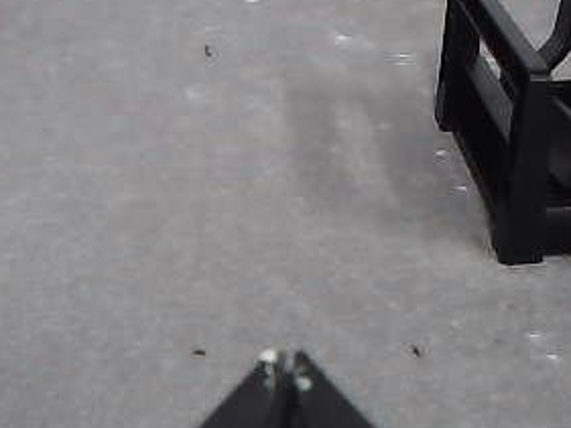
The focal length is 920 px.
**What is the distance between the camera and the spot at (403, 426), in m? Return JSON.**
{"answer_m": 0.281}

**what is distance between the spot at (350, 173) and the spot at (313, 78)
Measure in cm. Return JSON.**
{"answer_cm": 9.9}

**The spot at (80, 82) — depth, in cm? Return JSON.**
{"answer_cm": 48.0}

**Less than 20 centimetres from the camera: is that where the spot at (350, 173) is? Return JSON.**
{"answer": false}

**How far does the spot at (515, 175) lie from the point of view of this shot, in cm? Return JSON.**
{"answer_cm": 33.3}

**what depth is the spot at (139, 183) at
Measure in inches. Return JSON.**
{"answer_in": 15.6}

